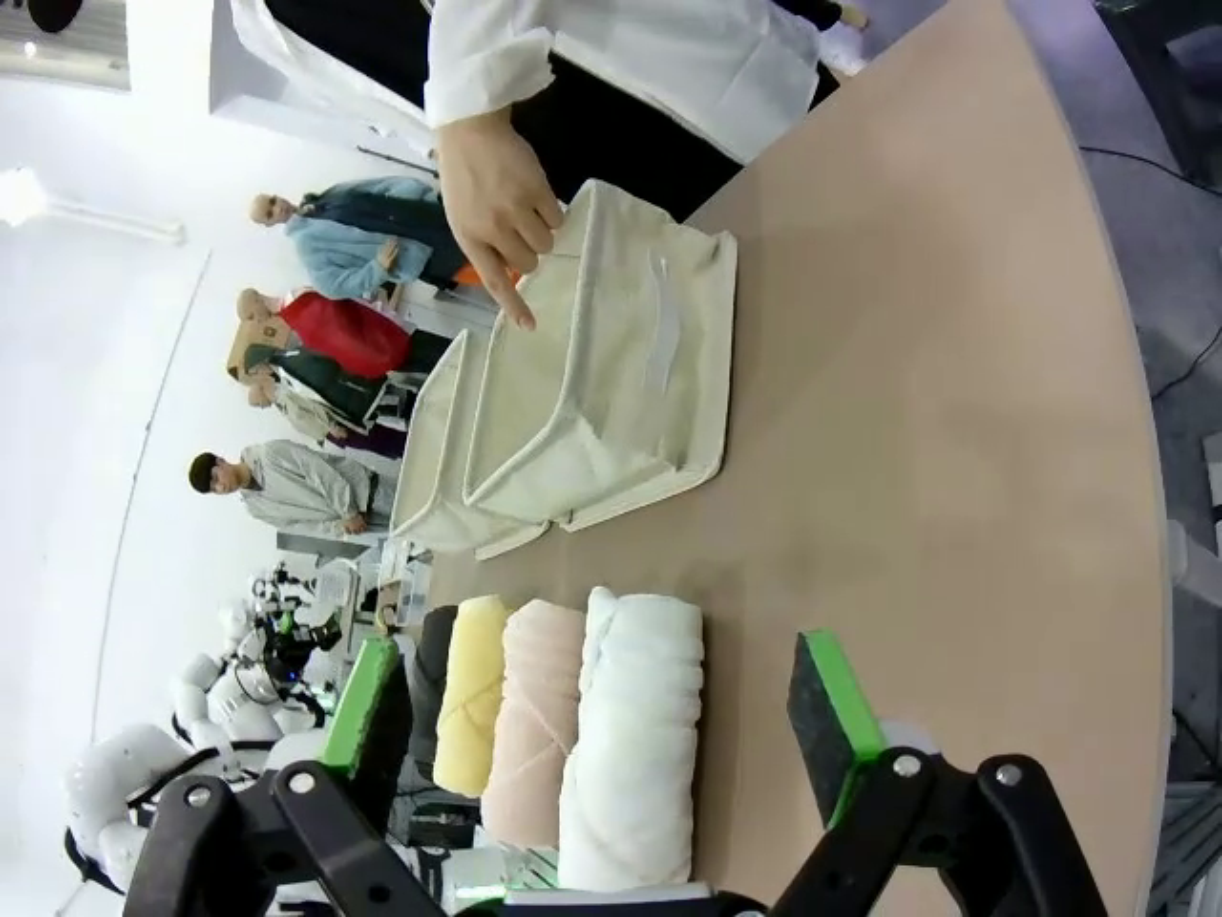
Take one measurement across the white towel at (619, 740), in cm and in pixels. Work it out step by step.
Real size ≈ 7.5 cm
Opposite edges: (579, 738), (695, 745)
Apparent size = sqrt((695 - 579)^2 + (745 - 738)^2) = 116 px
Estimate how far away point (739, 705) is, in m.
0.41
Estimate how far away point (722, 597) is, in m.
0.46
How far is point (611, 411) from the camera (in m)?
0.46
